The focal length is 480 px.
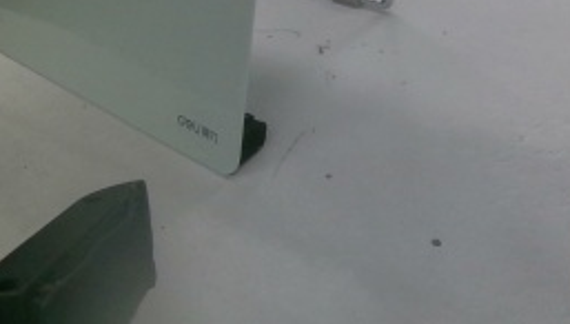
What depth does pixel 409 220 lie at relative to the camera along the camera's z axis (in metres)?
0.159

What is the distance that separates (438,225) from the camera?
157 mm

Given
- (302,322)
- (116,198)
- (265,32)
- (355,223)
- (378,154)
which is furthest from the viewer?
(265,32)

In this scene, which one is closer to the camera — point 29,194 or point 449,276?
point 449,276

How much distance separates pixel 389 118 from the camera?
0.659 ft

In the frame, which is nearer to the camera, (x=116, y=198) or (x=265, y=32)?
(x=116, y=198)

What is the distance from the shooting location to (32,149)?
0.208 m

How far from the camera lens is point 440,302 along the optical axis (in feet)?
0.446

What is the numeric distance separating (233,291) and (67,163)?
0.317 feet

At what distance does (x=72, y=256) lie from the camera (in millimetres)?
69

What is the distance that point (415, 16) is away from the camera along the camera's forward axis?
0.861 ft

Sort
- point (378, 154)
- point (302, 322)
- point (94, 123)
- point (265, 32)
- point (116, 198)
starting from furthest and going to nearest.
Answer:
point (265, 32) → point (94, 123) → point (378, 154) → point (302, 322) → point (116, 198)

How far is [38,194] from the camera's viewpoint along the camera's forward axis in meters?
0.188

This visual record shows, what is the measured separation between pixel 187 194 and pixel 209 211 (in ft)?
0.043

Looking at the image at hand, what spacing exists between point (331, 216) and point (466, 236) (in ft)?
0.148

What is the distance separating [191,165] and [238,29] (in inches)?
2.31

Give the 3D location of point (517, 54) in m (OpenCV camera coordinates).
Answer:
(0.113, -0.052, 0.226)

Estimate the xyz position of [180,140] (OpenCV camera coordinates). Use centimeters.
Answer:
(-4.0, -0.8, 19.3)

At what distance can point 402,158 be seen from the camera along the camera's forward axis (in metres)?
0.182

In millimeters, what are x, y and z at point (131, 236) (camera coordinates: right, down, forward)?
(-25, 13, 83)

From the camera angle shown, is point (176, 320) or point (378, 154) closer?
point (176, 320)

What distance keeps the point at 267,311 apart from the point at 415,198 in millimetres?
65

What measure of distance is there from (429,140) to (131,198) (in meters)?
0.134
